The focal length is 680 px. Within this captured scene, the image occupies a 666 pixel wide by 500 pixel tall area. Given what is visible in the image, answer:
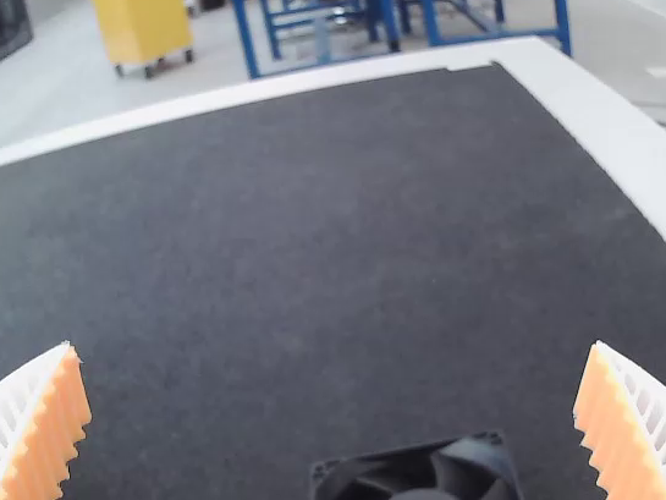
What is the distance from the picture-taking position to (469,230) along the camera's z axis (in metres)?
0.524

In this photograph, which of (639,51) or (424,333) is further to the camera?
(639,51)

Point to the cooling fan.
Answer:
[419,495]

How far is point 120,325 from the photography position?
497 millimetres

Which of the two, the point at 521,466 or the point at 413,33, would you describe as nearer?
the point at 521,466

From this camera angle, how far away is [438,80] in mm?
885

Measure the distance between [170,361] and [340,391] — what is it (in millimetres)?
128

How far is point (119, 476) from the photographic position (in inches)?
13.99

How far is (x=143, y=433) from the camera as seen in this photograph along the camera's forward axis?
0.385 m

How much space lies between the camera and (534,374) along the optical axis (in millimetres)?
370

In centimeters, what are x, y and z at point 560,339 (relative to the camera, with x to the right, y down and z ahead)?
(14.0, 5.5, 39.2)

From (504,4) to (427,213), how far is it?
14.122 feet

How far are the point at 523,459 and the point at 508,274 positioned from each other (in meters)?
0.172

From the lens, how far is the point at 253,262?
21.34 inches

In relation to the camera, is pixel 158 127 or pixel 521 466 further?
pixel 158 127

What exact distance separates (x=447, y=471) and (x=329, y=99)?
2.200 ft

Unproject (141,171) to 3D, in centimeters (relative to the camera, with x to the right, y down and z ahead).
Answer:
(-23.2, -9.5, 78.5)

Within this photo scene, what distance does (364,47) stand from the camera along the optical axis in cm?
388.5
